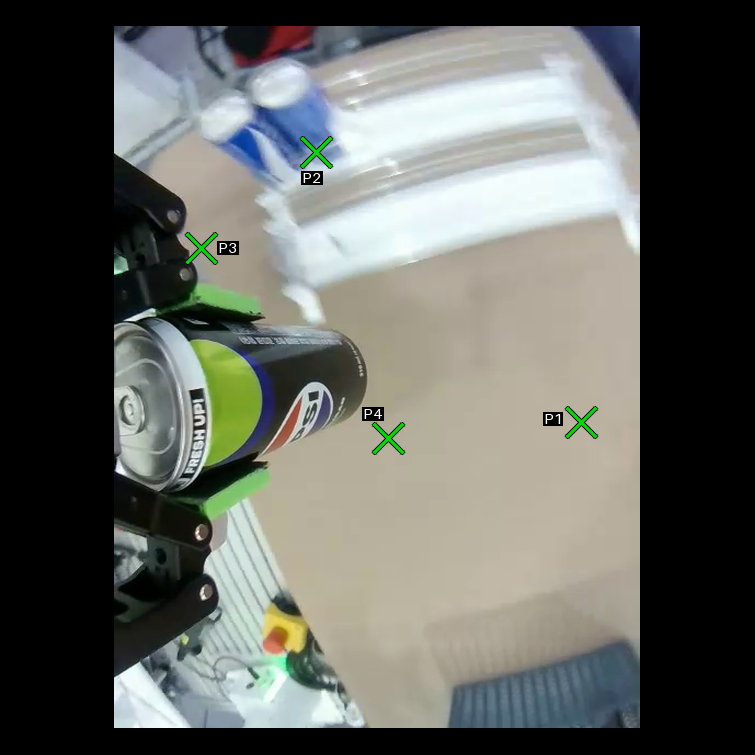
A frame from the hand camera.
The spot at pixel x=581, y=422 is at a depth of 14.9 in.
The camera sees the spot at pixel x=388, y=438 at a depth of 16.7 in.
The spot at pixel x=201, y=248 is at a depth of 17.4 in.
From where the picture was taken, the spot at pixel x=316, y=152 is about 14.2 in away.
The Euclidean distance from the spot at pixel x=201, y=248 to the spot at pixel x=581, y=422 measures 19.0 in.
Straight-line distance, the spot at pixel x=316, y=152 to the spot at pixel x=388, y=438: 12.4 in.
